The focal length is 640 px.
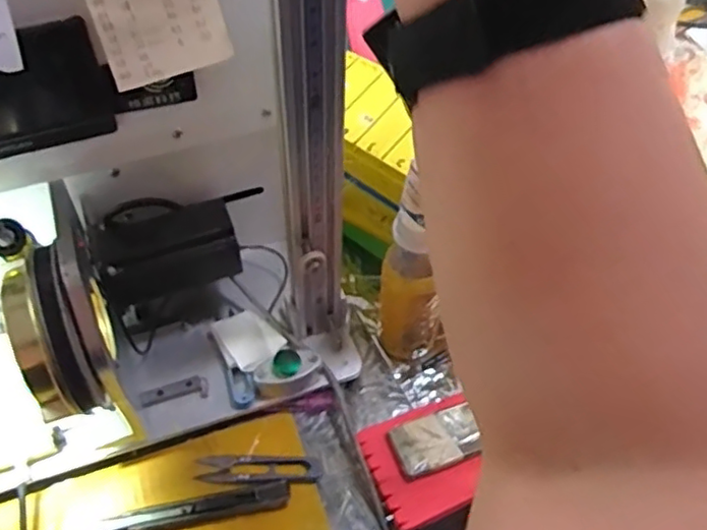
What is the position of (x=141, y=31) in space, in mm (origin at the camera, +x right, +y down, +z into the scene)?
(-131, -145, 387)

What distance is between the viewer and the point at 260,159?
1.910ft

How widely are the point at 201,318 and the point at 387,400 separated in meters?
0.190

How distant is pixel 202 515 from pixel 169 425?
0.079m

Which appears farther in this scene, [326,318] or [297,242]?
[326,318]

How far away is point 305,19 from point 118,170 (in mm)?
257

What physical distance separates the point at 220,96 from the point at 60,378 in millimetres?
231

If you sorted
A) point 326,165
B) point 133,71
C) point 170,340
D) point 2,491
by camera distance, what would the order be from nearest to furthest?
point 133,71
point 326,165
point 2,491
point 170,340

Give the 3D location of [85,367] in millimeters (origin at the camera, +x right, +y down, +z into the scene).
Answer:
(-178, 68, 409)

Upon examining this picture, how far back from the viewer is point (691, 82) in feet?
2.905

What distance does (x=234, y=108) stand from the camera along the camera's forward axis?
484mm

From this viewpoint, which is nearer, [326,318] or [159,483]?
[159,483]

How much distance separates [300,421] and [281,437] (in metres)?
0.023

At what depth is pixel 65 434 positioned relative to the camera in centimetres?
50.9

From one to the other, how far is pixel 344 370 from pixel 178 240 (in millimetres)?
183

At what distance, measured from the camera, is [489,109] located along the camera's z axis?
195 millimetres

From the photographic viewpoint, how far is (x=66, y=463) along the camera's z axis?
50.1 cm

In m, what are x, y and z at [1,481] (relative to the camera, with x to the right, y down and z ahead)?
(-0.284, 0.175, 0.488)

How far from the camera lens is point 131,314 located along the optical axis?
0.582m

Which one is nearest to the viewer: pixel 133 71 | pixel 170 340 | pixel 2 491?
pixel 133 71

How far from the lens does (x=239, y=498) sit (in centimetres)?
49.4

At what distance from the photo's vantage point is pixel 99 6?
1.218 feet
